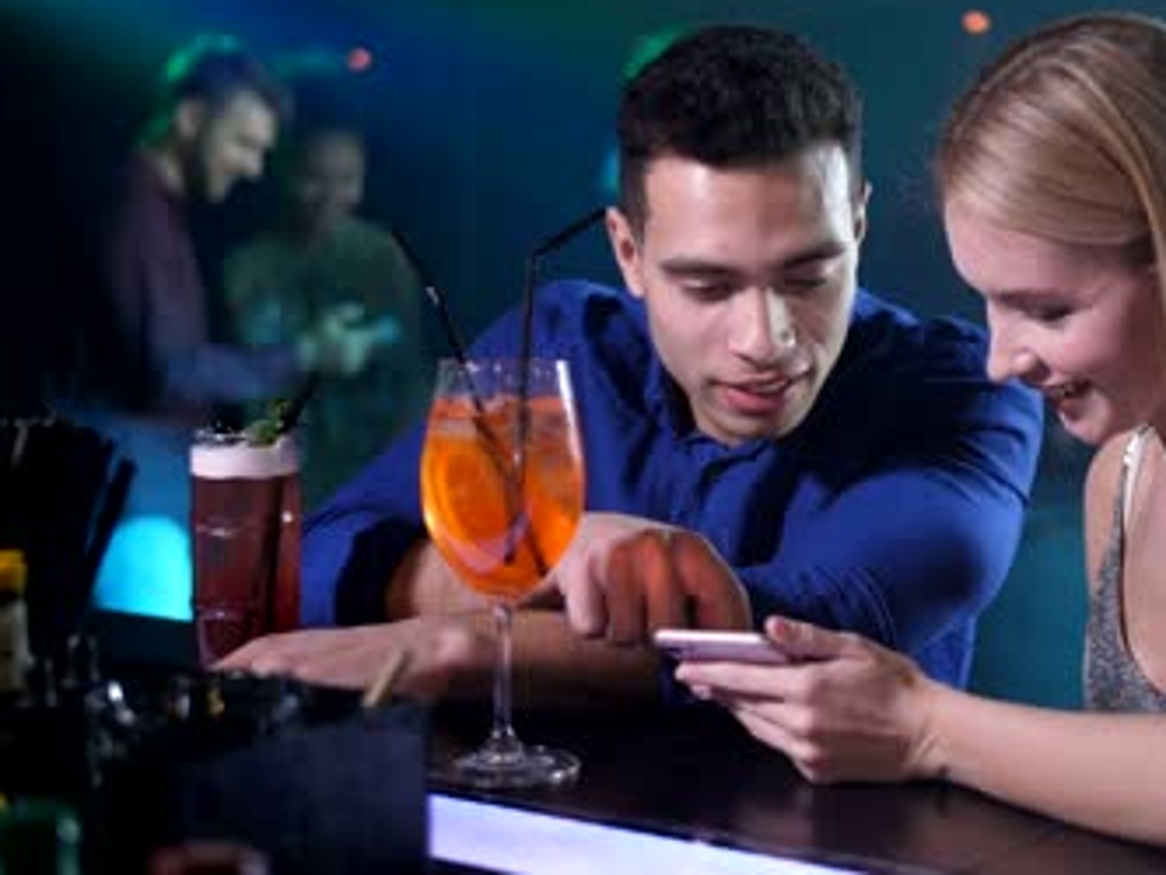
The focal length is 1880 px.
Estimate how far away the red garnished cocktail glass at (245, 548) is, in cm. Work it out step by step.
Edges: (210, 431), (210, 664)
True size ≈ 20.4 cm
Size in the image = 664 − 431 = 233 px
Distance = focal length × true size / size in the image = 1880 × 20.4 / 233 = 164.6 cm
